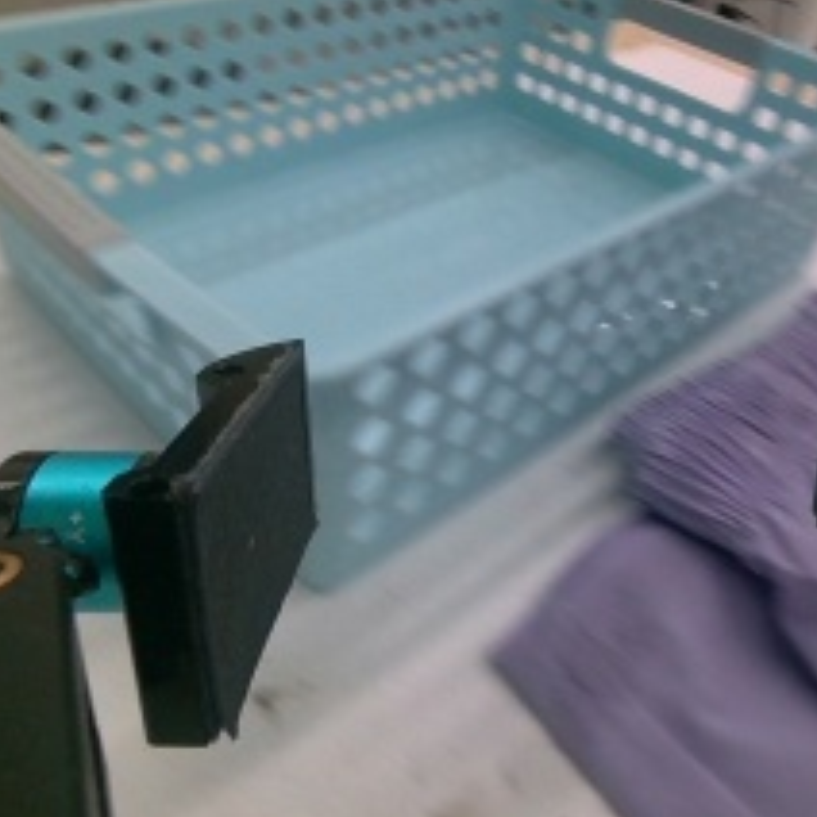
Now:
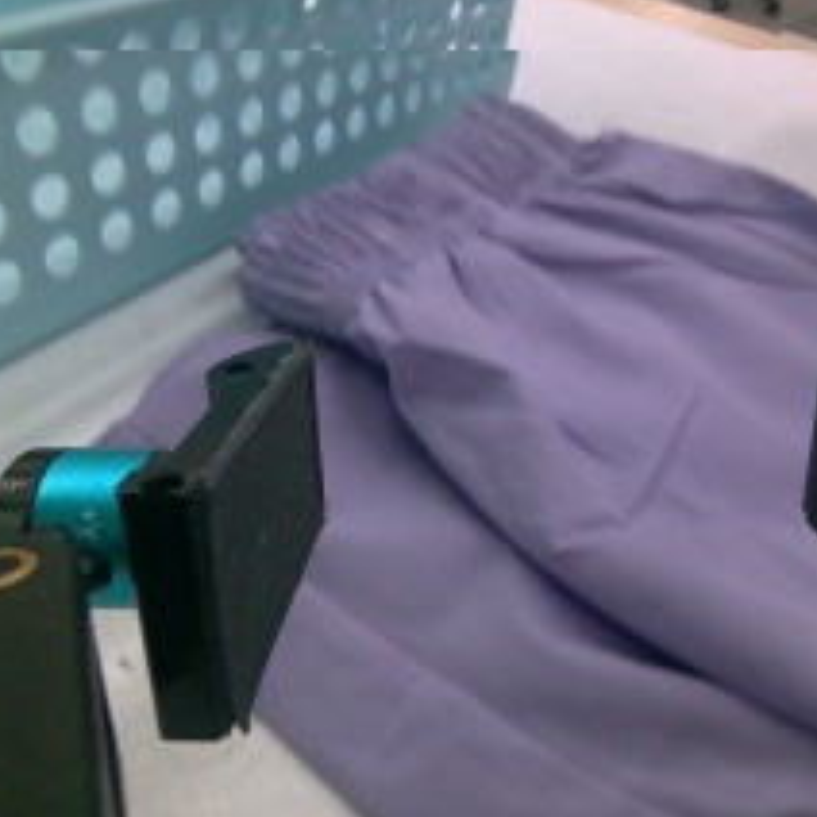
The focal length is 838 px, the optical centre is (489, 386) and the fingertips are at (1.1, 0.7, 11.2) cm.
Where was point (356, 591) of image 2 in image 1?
[760, 796]
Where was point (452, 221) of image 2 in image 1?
[806, 434]
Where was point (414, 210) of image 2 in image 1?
[775, 422]
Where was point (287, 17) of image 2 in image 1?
[678, 241]
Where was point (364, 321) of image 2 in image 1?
[761, 546]
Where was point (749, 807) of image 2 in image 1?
out of view
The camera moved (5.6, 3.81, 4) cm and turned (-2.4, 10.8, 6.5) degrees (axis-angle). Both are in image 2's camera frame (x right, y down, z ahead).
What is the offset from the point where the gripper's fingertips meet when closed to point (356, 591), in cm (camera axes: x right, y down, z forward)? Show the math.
In image 1: (760, 796)
Lens distortion: small
With the camera's turn undone = (760, 796) rotated by (2.4, -10.8, -6.5) degrees = (630, 714)
Parallax in x = 630 - 356 = 274 px
Pixels from centre = 630 - 489 = 141 px
Depth = (focal length × move right - pixels from centre × move ahead) / parallax = (838 × 5.6 - 141 × 4) / 274 = (4692.8 - 564) / 274 = 4128.8 / 274 = 15.1 cm
Right of the camera = (x - centre x) × depth / focal length = (356 - 489) × 15.1 / 838 = -2.4 cm
Down from the camera = (y - centre y) × depth / focal length = (591 - 386) × 15.1 / 838 = 3.7 cm
Offset = (right, down, depth) - fingertips = (-2.4, 3.7, 15.1) - (1.1, 0.7, 11.2) = (-3.5, 3.0, 3.9) cm
Would the fingertips close on that exact spot? no
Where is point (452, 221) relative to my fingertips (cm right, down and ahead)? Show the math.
In image 1: (806, 434)
Lens distortion: small
With the camera's turn undone = (806, 434) rotated by (2.4, -10.8, -6.5) degrees = (637, 372)
Parallax in x = 637 - 452 = 185 px
Pixels from centre = 637 - 489 = 148 px
Depth = (focal length × move right - pixels from centre × move ahead) / parallax = (838 × 5.6 - 148 × 4) / 185 = (4692.8 - 592) / 185 = 4100.8 / 185 = 22.2 cm
Right of the camera = (x - centre x) × depth / focal length = (452 - 489) × 22.2 / 838 = -1.0 cm
Down from the camera = (y - centre y) × depth / focal length = (221 - 386) × 22.2 / 838 = -4.4 cm
Offset = (right, down, depth) - fingertips = (-1.0, -4.4, 22.2) - (1.1, 0.7, 11.2) = (-2.1, -5.1, 11.0) cm
Would the fingertips close on that exact spot? no
